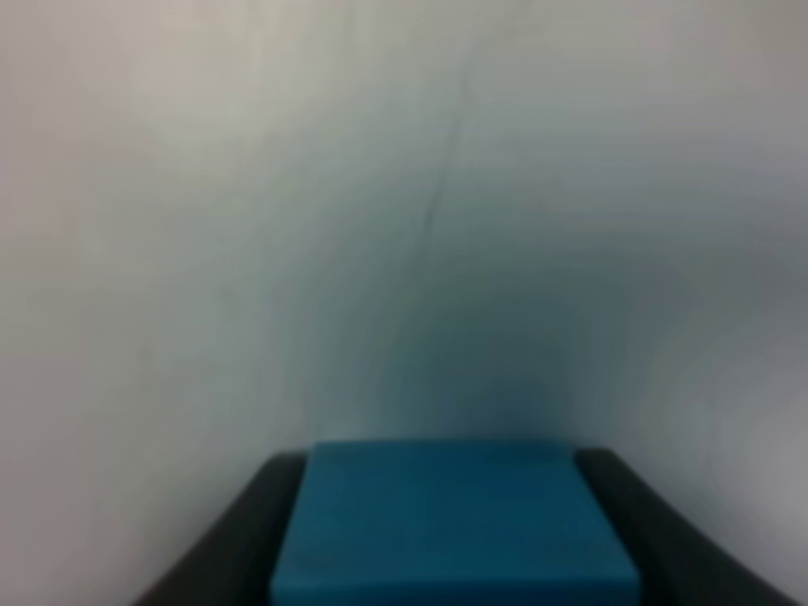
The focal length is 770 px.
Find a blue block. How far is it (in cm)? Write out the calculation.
Pixel: (399, 523)
Opposite edges: (291, 523), (609, 523)
Size in the image = 609 - 291 = 318 px
Physical size ≈ 4.4 cm
Distance = focal length × physical size / size in the image = 770 × 4.4 / 318 = 10.7 cm
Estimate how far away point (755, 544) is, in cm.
9.6
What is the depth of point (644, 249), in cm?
12.4
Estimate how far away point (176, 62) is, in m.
0.114
